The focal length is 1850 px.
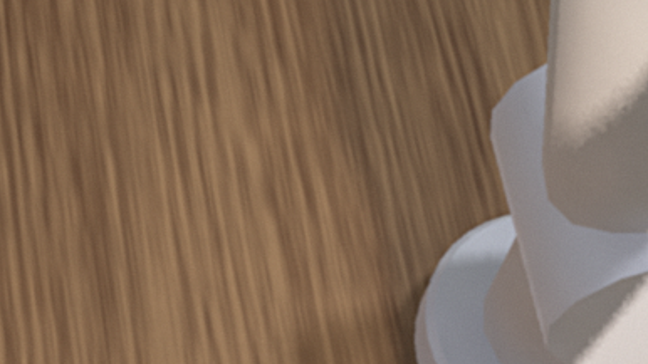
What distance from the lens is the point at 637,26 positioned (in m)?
0.680

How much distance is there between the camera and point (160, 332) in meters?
0.980

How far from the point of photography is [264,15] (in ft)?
3.612

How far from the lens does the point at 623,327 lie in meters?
0.855

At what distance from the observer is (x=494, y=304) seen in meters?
0.955

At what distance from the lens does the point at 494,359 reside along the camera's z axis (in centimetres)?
96.5

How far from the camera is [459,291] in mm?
983

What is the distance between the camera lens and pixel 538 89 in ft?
2.850
